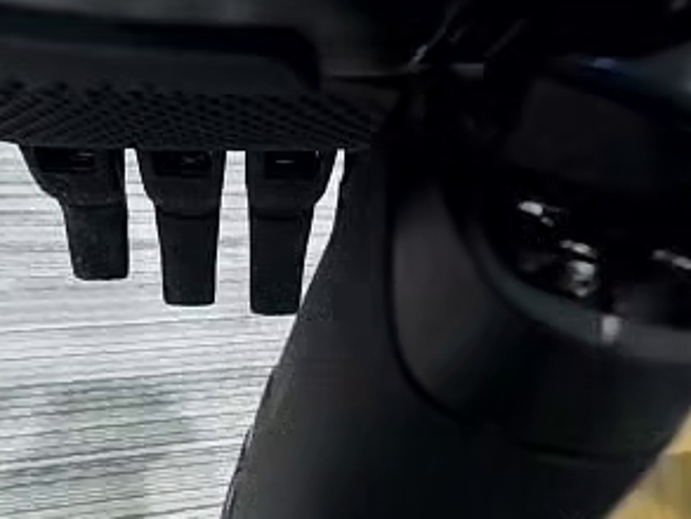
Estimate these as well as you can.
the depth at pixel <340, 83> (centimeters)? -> 6.1
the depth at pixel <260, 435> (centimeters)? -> 7.6
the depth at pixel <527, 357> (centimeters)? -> 5.1
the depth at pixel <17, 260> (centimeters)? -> 56.1
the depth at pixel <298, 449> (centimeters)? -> 6.7
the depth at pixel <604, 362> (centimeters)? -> 5.0
